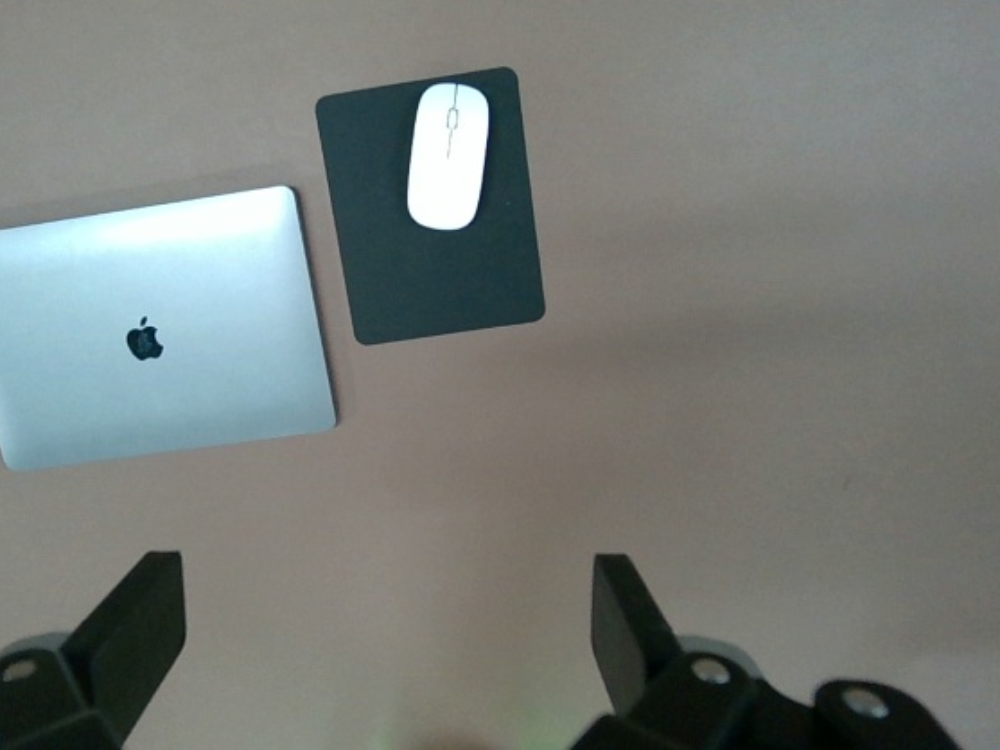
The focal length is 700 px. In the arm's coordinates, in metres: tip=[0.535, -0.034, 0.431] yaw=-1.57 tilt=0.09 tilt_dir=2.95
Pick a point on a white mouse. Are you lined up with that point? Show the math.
White mouse: pixel (451, 126)
Going straight down, the gripper lands at: (427, 311)
Gap right in the image ≈ 0.022 m
Gap up in the image ≈ 0.150 m
Image right, in the arm's axes = (cos(yaw), sin(yaw)) = (cos(-1.57), sin(-1.57)) = (0.001, -1.000)
Image up, in the arm's axes = (-sin(yaw), cos(yaw)) = (1.000, 0.001)
Move = gap right × image right + gap up × image up = 0.022 × (0.001, -1.000) + 0.150 × (1.000, 0.001) = (0.150, -0.022) m
Target = tip + move = (0.535, -0.034) + (0.150, -0.022) = (0.685, -0.056) m
Distance to move = √(0.150² + (-0.022)²) = 0.152 m
Lined up (within 0.02 m)? 0.152 ≥ 0.02, so no
